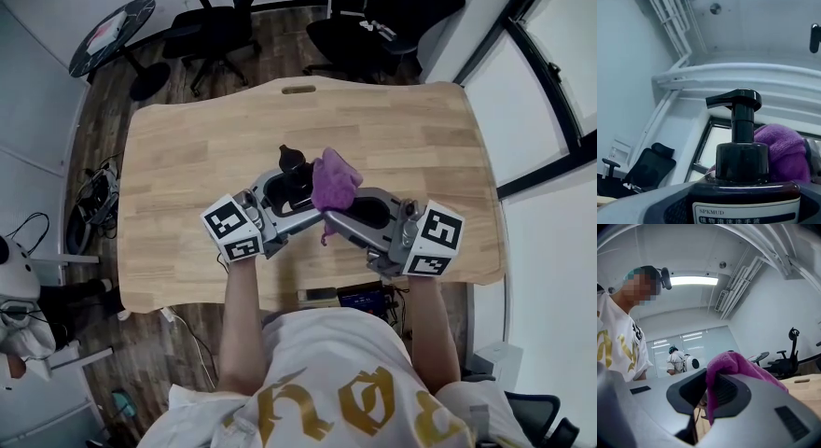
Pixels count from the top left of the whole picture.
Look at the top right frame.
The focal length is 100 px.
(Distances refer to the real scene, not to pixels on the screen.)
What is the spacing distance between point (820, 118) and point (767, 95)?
0.73 meters

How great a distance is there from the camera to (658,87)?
208.9 centimetres

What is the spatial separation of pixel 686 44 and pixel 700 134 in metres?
1.67

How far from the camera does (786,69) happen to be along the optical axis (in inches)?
30.24

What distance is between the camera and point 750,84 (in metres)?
1.13

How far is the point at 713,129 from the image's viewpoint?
171.1 cm

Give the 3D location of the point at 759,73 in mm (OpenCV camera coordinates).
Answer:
(515, -435, 998)

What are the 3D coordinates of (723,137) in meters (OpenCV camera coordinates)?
(0.210, 0.395, 1.548)

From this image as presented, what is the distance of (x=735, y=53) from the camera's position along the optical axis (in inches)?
78.41

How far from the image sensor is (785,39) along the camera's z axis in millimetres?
1308

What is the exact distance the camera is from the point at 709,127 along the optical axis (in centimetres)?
170.7

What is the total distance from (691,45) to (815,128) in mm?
2838

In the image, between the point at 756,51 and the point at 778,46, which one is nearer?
the point at 778,46

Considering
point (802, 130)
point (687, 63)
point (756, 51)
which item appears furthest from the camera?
point (687, 63)

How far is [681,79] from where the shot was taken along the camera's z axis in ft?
5.81

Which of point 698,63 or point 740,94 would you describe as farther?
point 698,63

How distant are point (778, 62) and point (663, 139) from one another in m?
2.31
